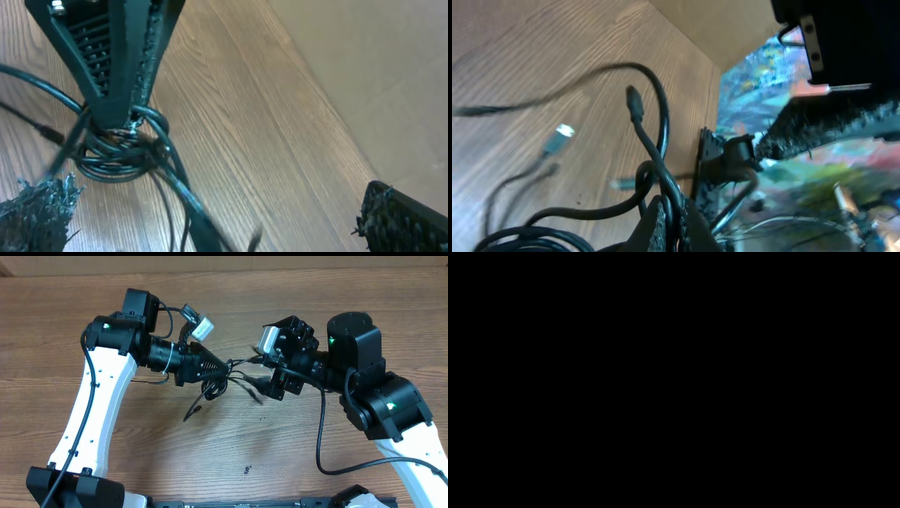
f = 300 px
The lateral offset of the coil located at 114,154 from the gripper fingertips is 5.2 cm left.
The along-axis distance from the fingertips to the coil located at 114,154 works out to 4.6 cm.
